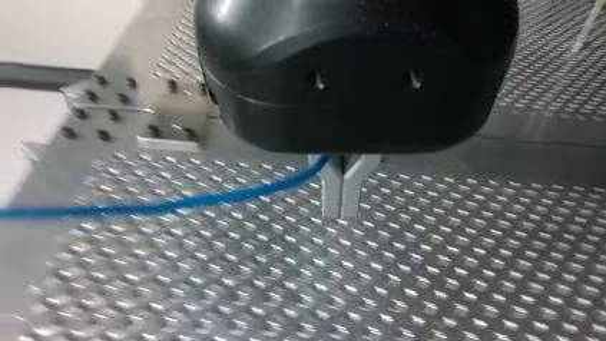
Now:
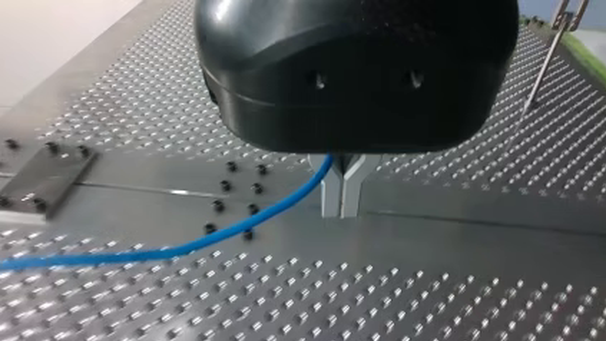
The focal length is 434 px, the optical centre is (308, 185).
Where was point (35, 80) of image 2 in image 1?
[119, 24]
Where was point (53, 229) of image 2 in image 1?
[208, 155]
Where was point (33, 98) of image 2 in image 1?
[128, 40]
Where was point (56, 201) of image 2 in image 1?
[200, 131]
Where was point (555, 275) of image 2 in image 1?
out of view
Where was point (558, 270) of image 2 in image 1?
out of view
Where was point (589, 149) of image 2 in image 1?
out of view
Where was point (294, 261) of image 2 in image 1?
[423, 177]
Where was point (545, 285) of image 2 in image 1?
out of view
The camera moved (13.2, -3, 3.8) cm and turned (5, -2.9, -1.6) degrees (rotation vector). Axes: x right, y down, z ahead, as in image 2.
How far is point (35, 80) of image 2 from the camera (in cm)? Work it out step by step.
In image 1: (119, 24)
Lens distortion: small
Corrected for the turn = (119, 24) rotated by (-5, 2.9, 1.6) degrees = (153, 64)
Parallax in x = 153 - 35 = 118 px
Pixels from centre = 153 - 308 = -155 px
Depth = (focal length * move right - pixels from centre * move ahead) / parallax = (434 * 13.2 - (-155) * 3.8) / 118 = (5728.8 - (-589)) / 118 = 6317.8 / 118 = 53.5 cm
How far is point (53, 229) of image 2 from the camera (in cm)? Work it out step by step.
In image 1: (208, 155)
Lens distortion: small
Corrected for the turn = (208, 155) rotated by (-5, 2.9, 1.6) degrees = (231, 191)
Parallax in x = 231 - 53 = 178 px
Pixels from centre = 231 - 308 = -77 px
Depth = (focal length * move right - pixels from centre * move ahead) / parallax = (434 * 13.2 - (-77) * 3.8) / 178 = (5728.8 - (-292.6)) / 178 = 6021.4 / 178 = 33.8 cm
